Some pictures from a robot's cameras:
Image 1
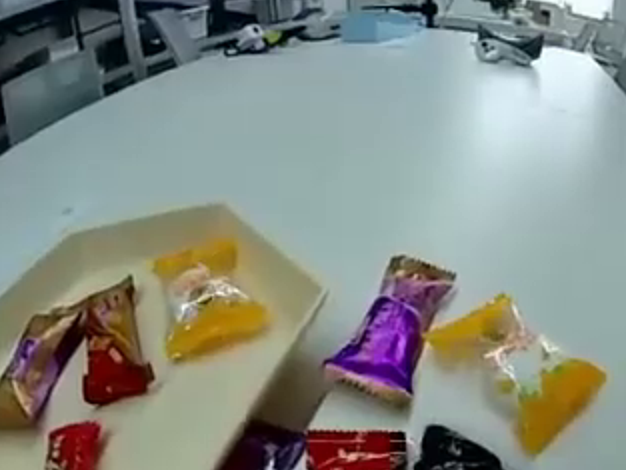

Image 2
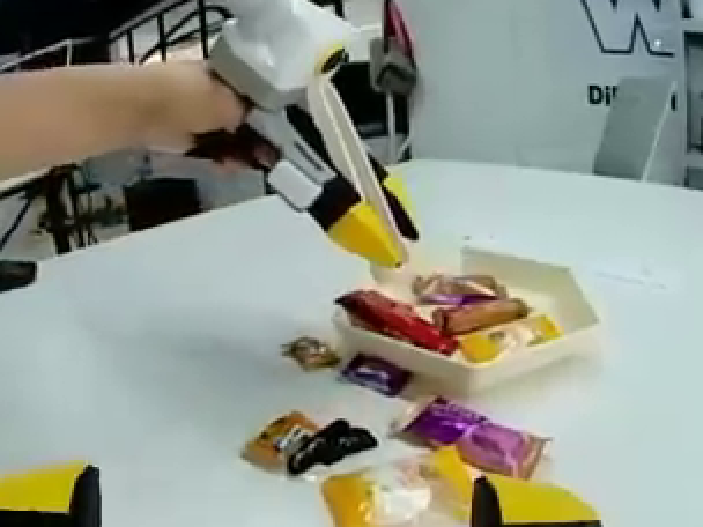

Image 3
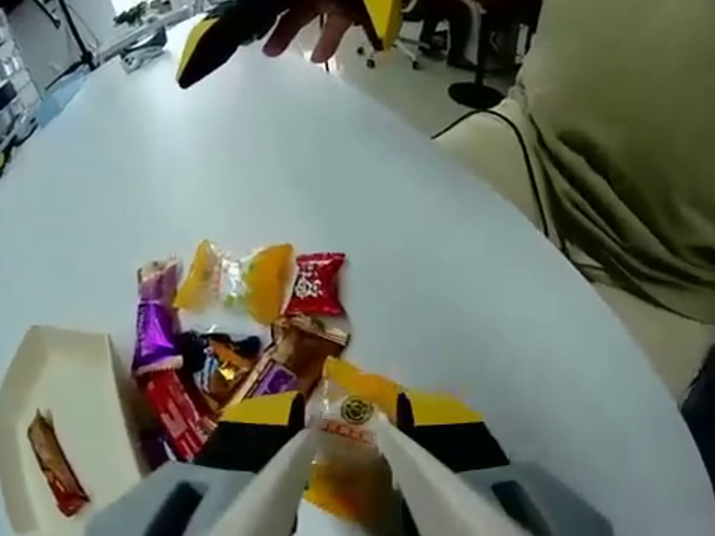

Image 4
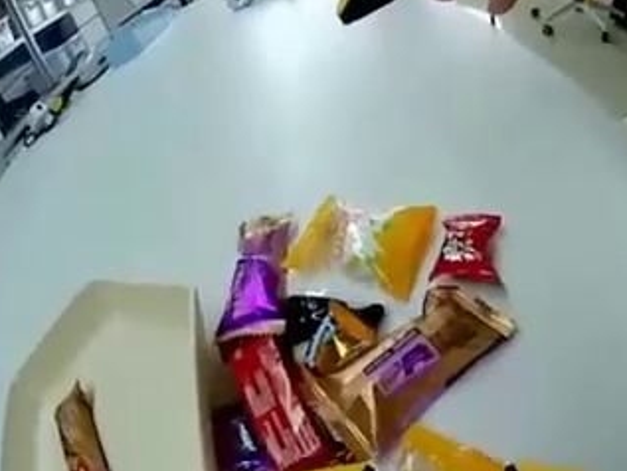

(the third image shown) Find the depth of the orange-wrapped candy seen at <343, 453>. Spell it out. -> Twelve centimetres.
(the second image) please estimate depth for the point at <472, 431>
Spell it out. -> Twenty-five centimetres.
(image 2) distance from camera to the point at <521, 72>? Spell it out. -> Two hundred forty-one centimetres.
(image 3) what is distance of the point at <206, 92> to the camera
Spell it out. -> Thirty-seven centimetres.
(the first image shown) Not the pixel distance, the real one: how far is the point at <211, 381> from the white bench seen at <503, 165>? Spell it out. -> Thirty-one centimetres.
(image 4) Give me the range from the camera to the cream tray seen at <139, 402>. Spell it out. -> Twenty-one centimetres.
